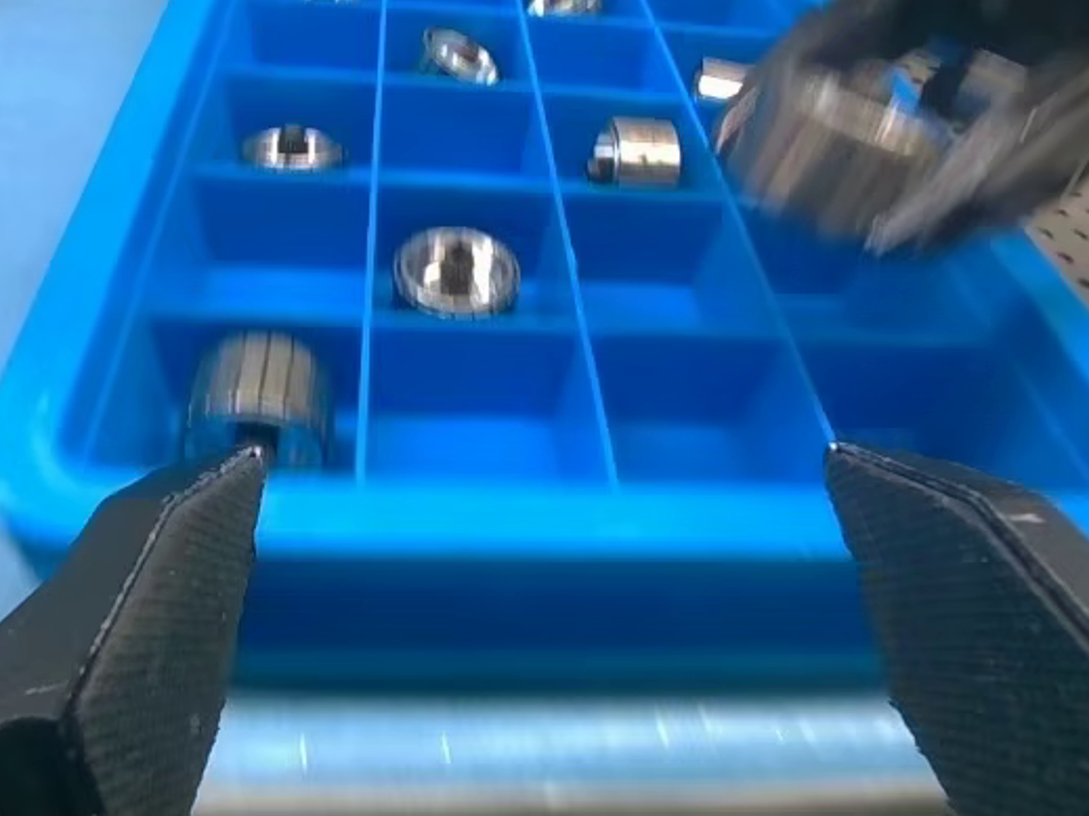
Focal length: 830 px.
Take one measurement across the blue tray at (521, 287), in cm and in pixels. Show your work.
True size ≈ 22.6 cm
Edges: (43, 287), (1064, 287)
Size in pixels = 1064 − 43 = 1021 px
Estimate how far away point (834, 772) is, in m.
0.154
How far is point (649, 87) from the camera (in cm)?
29.8
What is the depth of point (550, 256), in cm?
22.3
